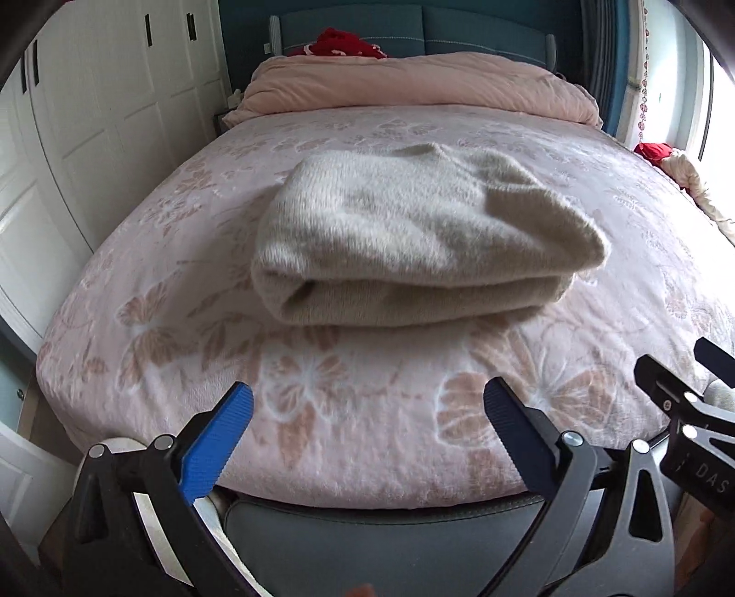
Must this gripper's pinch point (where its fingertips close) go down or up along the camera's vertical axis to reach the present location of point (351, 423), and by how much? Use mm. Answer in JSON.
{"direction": "down", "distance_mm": 36}

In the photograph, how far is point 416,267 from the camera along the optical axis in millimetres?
170

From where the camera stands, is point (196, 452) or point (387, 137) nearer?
point (196, 452)

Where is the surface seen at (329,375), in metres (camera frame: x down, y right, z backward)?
(0.046, -0.022, -0.174)

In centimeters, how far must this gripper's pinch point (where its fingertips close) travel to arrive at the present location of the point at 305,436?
6.0

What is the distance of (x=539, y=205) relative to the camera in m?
0.19

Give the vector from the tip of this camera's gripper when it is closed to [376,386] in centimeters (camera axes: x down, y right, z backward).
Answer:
(1.7, 0.7, -3.8)

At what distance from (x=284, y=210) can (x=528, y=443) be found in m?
0.19

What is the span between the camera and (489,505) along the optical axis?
128 mm

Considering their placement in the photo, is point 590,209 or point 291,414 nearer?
point 291,414

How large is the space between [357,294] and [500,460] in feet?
0.46

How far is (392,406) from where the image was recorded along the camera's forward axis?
16.0 cm

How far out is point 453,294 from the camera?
19.2 cm

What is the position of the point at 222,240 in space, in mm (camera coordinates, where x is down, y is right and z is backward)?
(-66, -155, -278)

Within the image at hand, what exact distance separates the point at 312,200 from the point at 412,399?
0.481 ft

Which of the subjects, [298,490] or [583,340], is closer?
[298,490]

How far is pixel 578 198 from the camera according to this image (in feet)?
0.97

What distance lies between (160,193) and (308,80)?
0.70m

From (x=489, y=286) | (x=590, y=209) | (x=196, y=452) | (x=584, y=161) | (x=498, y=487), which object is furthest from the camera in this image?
(x=584, y=161)

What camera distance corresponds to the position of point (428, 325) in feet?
0.65

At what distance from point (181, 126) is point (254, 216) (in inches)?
60.39

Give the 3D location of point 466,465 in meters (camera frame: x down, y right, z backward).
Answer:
(0.089, 0.055, -0.130)

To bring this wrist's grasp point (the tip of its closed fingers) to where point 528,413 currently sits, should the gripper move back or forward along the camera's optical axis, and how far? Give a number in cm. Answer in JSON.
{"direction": "back", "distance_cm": 5.5}

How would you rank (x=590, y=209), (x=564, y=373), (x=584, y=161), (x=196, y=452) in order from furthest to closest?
(x=584, y=161), (x=590, y=209), (x=564, y=373), (x=196, y=452)

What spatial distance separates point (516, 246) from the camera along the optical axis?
0.563 feet

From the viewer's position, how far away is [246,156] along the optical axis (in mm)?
475

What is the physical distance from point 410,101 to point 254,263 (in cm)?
95.9
